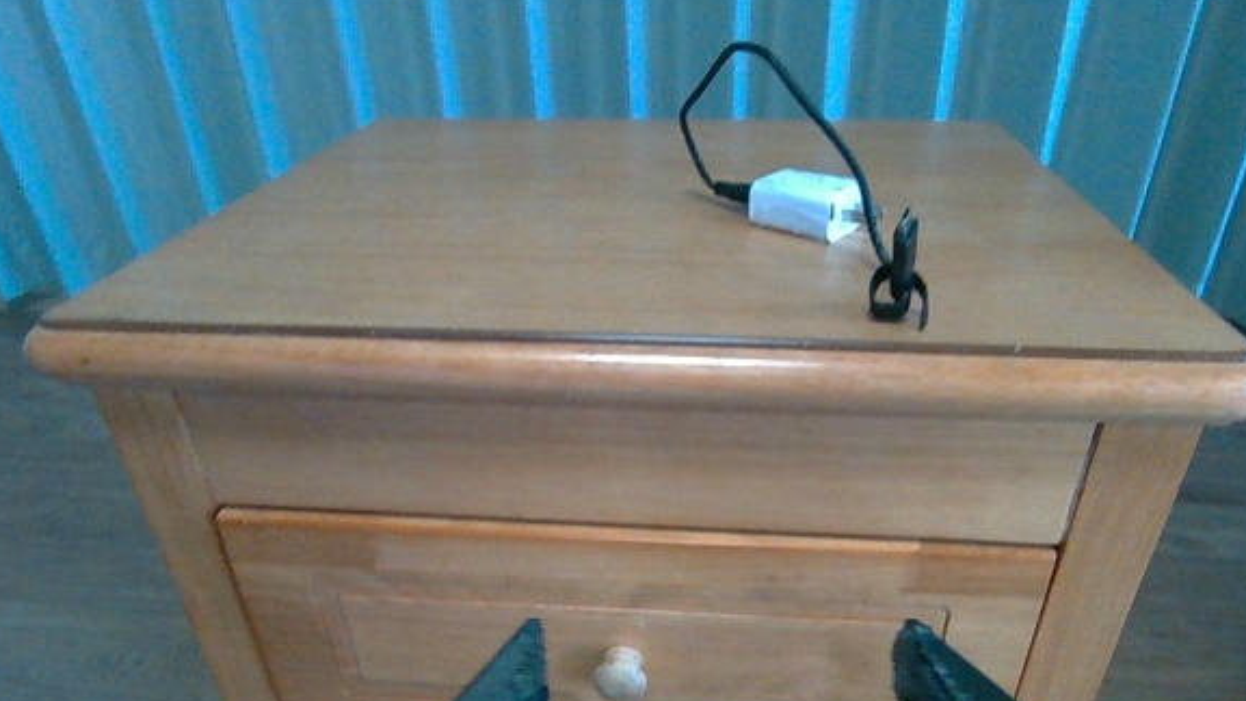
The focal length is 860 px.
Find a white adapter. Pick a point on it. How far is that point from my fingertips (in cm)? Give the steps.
Where the fingertips would meet: pixel (702, 641), depth: about 10.0 cm
White adapter: pixel (810, 204), depth: about 41.3 cm
Ahead = object depth - fingertip depth = 41.3 - 10.0 = 31.3 cm
Right of the fingertips: about 7.6 cm
Down from the fingertips: about -13.9 cm
Straight-line distance = sqrt(ahead^2 + right^2 + down^2) = sqrt(31.3^2 + 7.6^2 + (-13.9)^2) = 35.1 cm
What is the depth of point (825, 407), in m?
0.325
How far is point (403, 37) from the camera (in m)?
1.312
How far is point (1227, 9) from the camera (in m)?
1.183
